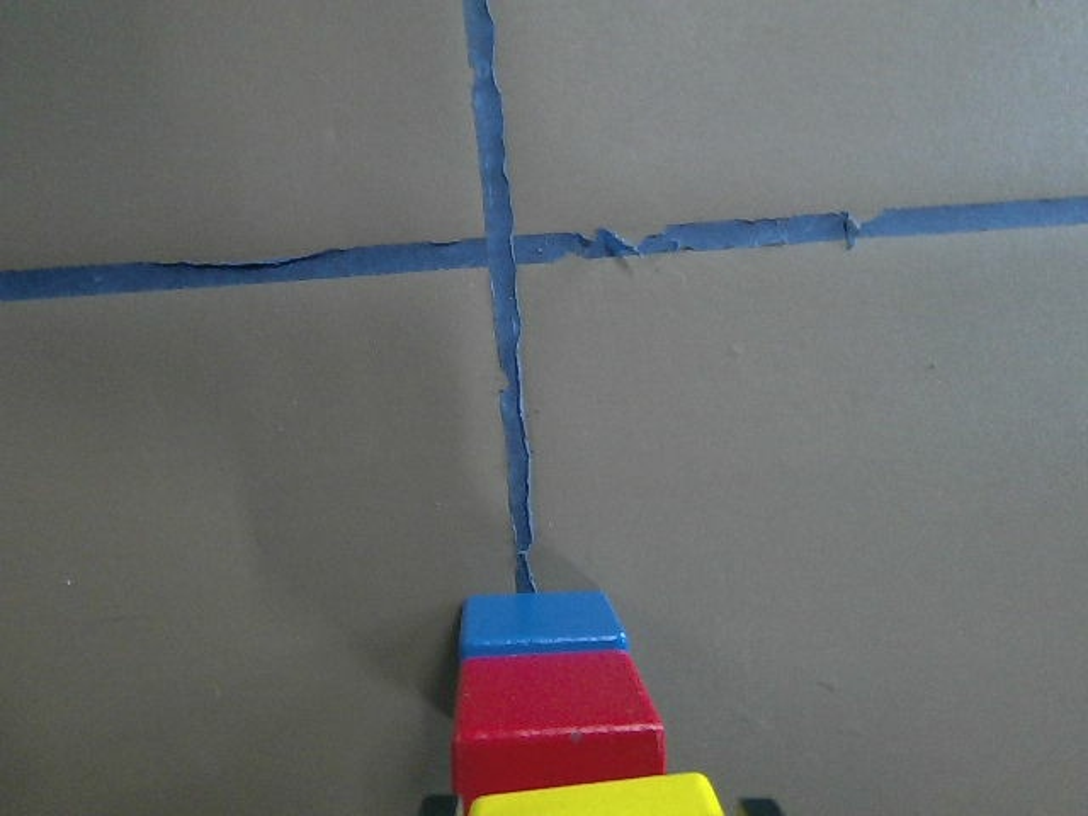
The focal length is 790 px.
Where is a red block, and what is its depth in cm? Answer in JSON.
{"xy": [546, 721], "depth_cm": 19.3}
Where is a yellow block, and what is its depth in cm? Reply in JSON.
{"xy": [689, 791], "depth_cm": 16.2}
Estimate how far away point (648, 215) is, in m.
0.279
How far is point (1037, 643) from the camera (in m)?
0.298
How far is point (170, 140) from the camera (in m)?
0.264
